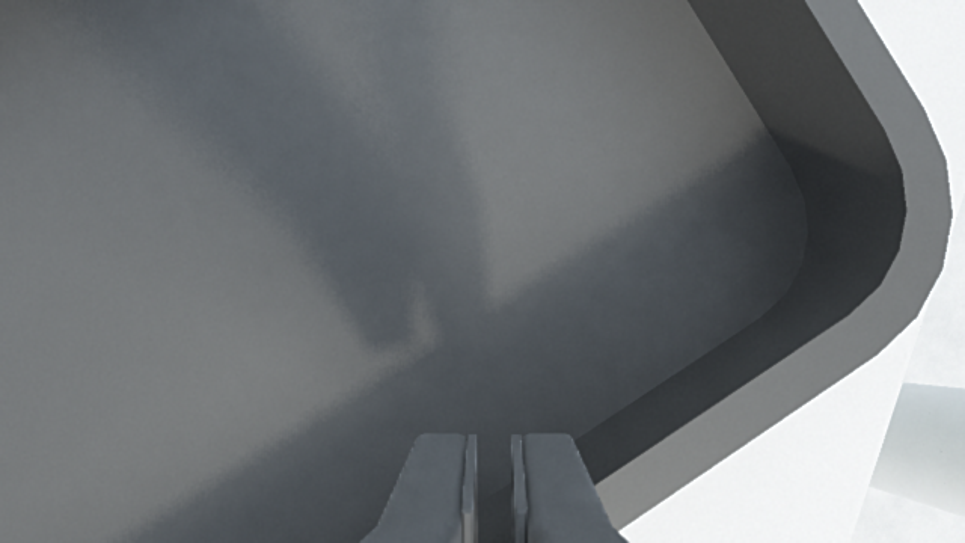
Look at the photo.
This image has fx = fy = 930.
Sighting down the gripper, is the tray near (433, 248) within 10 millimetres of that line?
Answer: Nope
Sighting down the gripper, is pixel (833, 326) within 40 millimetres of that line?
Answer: Nope
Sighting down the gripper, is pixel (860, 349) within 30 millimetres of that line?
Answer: Nope
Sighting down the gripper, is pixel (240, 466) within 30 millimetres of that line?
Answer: Nope
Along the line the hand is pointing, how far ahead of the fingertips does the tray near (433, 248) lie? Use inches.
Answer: Approx. 1.7 inches
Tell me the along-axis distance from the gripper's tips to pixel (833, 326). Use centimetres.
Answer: Approx. 1.5 centimetres
